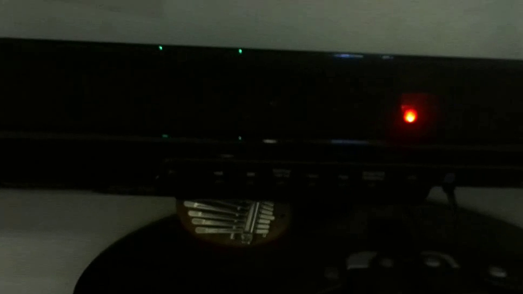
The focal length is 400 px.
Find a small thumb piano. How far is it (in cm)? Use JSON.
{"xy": [234, 221], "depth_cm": 23.9}
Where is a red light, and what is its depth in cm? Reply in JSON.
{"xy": [410, 116], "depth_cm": 16.6}
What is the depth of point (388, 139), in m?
0.161
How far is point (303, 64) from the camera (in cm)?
17.5
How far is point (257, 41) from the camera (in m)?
0.220
